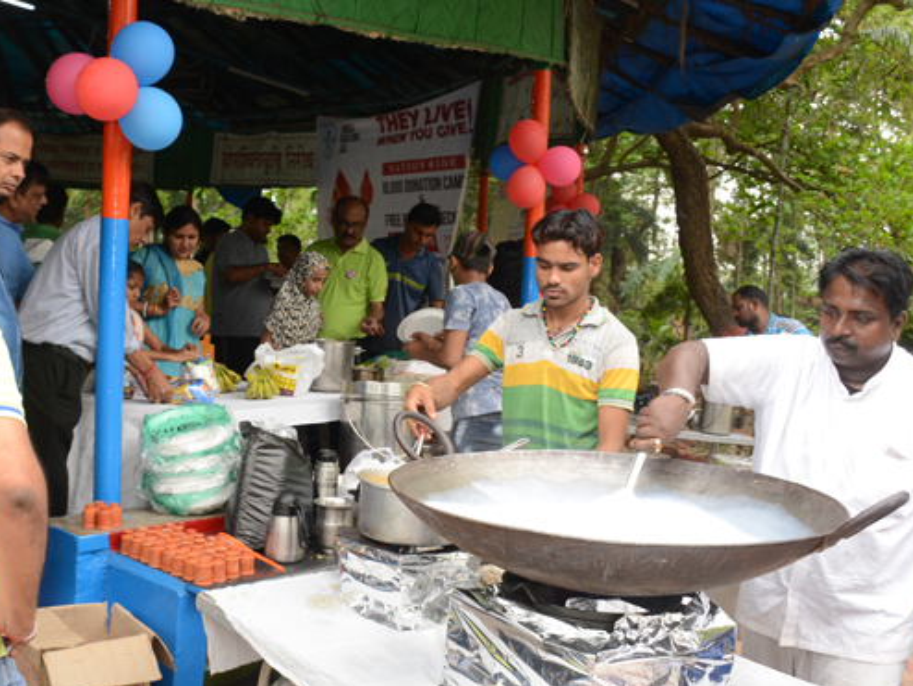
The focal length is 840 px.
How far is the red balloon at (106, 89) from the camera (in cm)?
320.3
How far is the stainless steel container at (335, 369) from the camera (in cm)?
463.3
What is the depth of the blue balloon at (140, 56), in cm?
329.1
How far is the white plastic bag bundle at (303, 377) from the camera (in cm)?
438.3
